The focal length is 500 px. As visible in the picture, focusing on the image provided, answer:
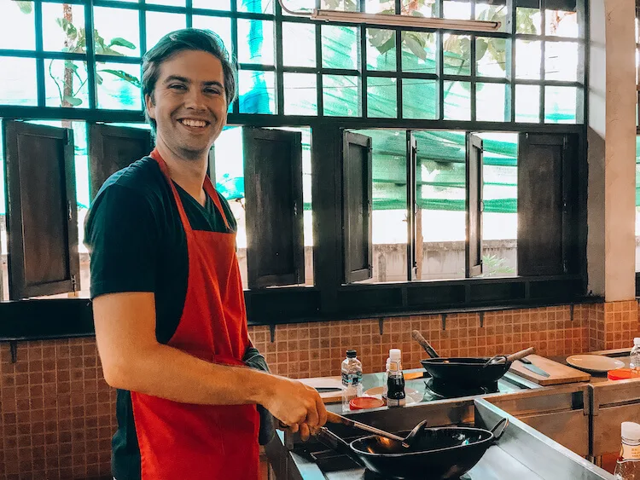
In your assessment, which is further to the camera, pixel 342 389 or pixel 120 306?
pixel 342 389

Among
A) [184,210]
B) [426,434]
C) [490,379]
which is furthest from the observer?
[490,379]

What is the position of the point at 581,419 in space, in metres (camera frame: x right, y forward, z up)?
(1.25, 2.38, -0.86)

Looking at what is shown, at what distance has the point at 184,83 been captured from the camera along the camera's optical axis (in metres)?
1.26

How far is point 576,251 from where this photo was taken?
4.11 meters

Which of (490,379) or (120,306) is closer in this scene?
(120,306)

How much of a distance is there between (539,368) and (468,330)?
1354mm

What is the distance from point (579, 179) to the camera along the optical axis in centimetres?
408

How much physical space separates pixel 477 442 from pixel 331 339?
229cm

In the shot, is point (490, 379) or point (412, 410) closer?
point (412, 410)

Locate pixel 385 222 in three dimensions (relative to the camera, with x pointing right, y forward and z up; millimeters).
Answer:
(582, 4449, 160)

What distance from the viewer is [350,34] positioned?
3.67m

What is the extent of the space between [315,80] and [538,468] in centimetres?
291

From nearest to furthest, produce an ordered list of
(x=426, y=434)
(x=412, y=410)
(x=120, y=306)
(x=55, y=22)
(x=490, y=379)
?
(x=120, y=306) → (x=426, y=434) → (x=412, y=410) → (x=490, y=379) → (x=55, y=22)

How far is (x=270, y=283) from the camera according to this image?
11.3 feet

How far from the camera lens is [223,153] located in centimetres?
356

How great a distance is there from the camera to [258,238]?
11.3 feet

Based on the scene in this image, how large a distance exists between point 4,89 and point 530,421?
350 cm

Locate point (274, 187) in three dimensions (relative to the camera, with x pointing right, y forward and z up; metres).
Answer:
(-0.32, 3.49, 0.36)

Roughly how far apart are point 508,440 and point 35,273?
2.77 metres

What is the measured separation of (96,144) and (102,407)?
5.47 ft

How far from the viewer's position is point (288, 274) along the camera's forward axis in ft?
11.6

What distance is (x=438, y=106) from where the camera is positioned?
381 centimetres
